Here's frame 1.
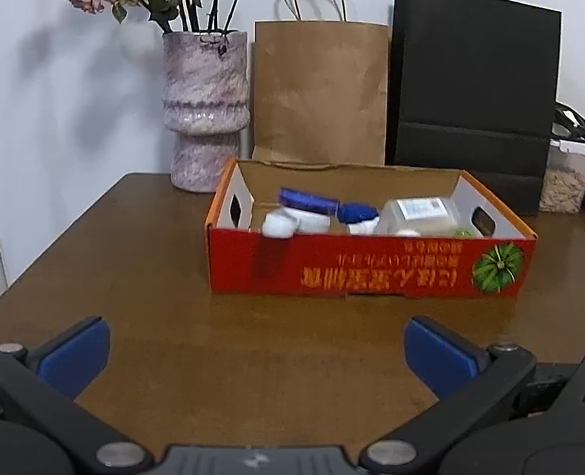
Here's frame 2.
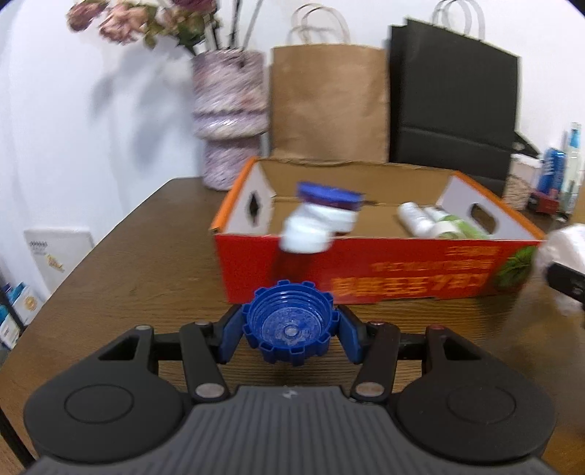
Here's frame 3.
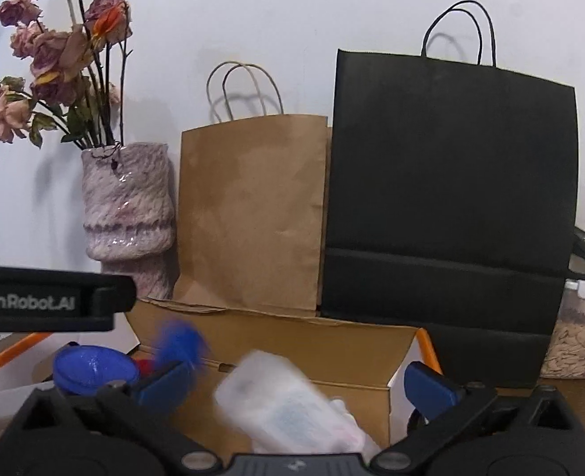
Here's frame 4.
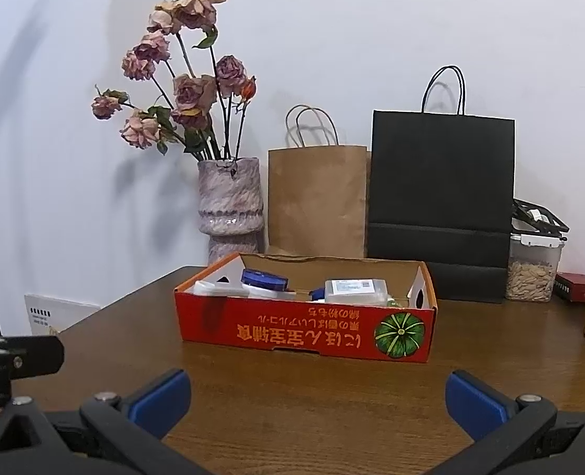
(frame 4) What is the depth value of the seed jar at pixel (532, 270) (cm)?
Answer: Close to 60.3cm.
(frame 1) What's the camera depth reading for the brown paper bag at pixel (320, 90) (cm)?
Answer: It's roughly 65.8cm from the lens.
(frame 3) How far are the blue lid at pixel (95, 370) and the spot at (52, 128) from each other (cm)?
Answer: Around 35.9cm, point to point.
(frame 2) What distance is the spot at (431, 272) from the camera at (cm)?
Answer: The depth is 20.4cm.
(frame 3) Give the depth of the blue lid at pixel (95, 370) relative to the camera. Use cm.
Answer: The blue lid at pixel (95, 370) sits about 18.2cm away.
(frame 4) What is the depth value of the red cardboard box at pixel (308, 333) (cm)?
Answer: 45.2cm or so.
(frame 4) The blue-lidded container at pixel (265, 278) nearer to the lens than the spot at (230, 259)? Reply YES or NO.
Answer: YES
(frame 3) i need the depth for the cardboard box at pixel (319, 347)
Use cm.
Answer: 28.8cm from the camera.
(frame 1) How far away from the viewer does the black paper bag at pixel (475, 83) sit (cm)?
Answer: The depth is 60.3cm.
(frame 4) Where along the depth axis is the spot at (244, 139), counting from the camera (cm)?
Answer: The camera is 83.2cm from the spot at (244, 139).
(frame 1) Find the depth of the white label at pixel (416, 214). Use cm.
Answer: About 48.7cm from the camera.
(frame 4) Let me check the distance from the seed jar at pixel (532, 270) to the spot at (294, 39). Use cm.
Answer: Approximately 65.6cm.
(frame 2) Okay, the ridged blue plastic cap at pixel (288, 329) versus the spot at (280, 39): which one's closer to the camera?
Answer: The ridged blue plastic cap at pixel (288, 329).
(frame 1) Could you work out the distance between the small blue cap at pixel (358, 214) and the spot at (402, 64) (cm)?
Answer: My estimate is 22.0cm.
